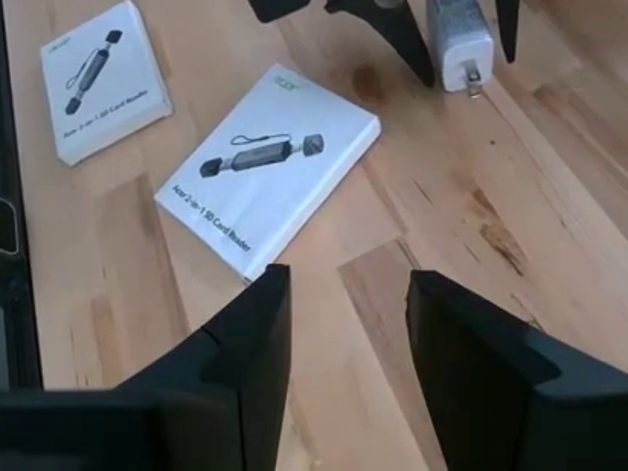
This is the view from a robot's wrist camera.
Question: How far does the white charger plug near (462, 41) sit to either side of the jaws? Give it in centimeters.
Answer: Just about 6.8 cm to the right.

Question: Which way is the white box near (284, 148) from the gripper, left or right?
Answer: I'm going with left.

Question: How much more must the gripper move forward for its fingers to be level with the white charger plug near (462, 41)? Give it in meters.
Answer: 0.170 m in the pointing direction.

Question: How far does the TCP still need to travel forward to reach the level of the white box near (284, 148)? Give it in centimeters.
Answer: I'd say 18.6 cm.

